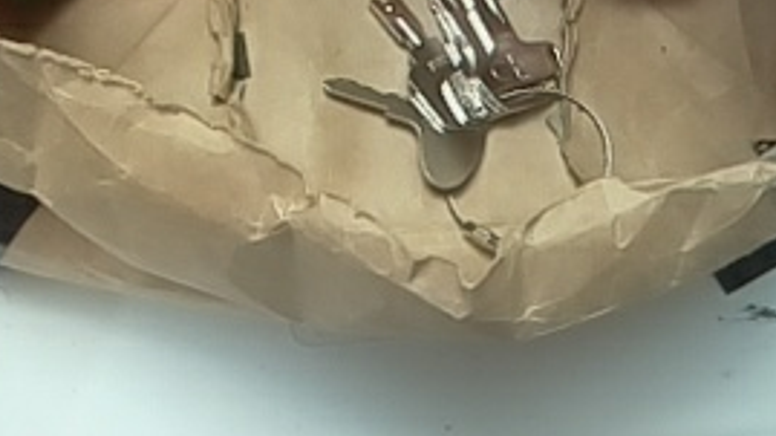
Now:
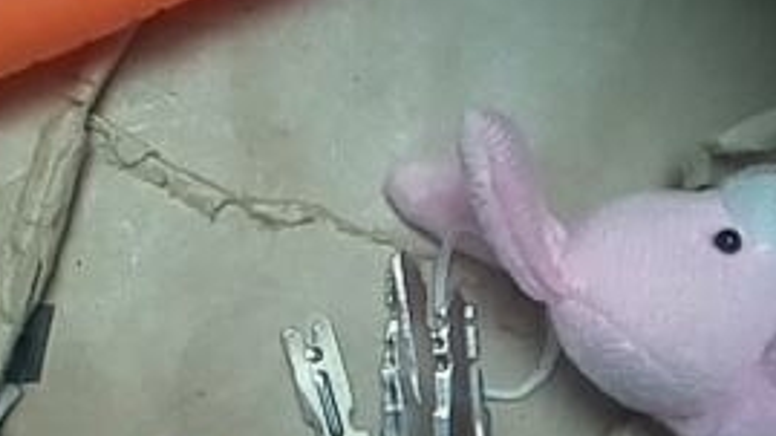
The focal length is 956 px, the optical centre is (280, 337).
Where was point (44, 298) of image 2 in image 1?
[238, 28]
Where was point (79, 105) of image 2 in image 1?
out of view
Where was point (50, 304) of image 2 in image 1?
[242, 32]
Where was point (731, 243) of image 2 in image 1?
out of view
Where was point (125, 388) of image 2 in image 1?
[297, 63]
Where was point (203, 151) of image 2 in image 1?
out of view
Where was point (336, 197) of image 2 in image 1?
out of view
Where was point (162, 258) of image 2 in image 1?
out of view
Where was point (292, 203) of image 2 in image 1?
out of view
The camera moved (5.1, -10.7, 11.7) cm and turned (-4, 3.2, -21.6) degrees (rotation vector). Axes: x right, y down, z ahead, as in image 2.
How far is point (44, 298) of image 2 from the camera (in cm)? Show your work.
Match in image 1: (238, 28)
Lens distortion: small
Without the rotation = (238, 28) rotated by (4, -3.2, 21.6) degrees = (316, -50)
Disparity in y = -50 - 298 = -348 px
Pixels from centre = -50 - 337 = -387 px
Depth = (focal length * move down - pixels from centre * move ahead) / disparity = (956 * (-10.7) - (-387) * 11.7) / (-348) = (-10229.2 - (-4527.9)) / (-348) = -5701.3 / (-348) = 16.4 cm
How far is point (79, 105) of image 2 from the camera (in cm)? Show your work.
Match in image 1: out of view, so can't triangulate
Depth by eye ≈ 16.1 cm
